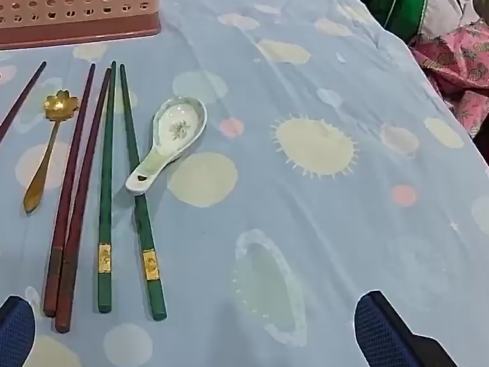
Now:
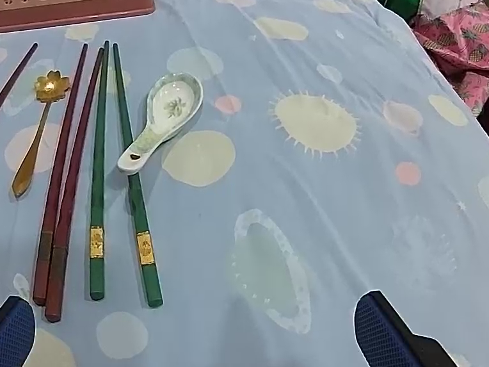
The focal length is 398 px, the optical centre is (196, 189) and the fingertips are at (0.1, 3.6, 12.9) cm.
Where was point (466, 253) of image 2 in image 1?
[460, 272]
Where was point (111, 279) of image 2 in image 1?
[118, 293]
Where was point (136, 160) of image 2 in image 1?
[142, 181]
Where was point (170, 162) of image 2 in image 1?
[175, 183]
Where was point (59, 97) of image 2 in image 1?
[68, 116]
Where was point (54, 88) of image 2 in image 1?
[63, 108]
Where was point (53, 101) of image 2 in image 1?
[62, 120]
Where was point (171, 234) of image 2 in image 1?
[175, 251]
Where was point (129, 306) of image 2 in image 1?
[135, 319]
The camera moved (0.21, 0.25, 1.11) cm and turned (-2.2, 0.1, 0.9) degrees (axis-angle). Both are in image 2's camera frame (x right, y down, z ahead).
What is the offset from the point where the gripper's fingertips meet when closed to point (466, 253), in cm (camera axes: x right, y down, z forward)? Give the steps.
Match in image 1: (460, 272)
Lens distortion: too large to triangulate
Depth: about 20.7 cm
Right of the camera: about 17.1 cm
Down from the camera: about 4.0 cm
From the fingertips = (right, down, depth) - fingertips = (17.1, 4.0, 20.7) - (0.1, 3.6, 12.9) = (17.0, 0.4, 7.8) cm
Between the fingers? no
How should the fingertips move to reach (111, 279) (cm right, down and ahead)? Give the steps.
Match in image 1: (118, 293)
Lens distortion: small
With the camera's turn undone = (118, 293) rotated by (2.2, -0.1, -0.9) degrees = (120, 278)
Parallax in x = 120 - 111 = 9 px, too small to triangulate
Depth: about 19.0 cm
Right of the camera: about -4.2 cm
Down from the camera: about 4.5 cm
From the fingertips = (right, down, depth) - fingertips = (-4.2, 4.5, 19.0) - (0.1, 3.6, 12.9) = (-4.3, 0.9, 6.1) cm
Between the fingers? no
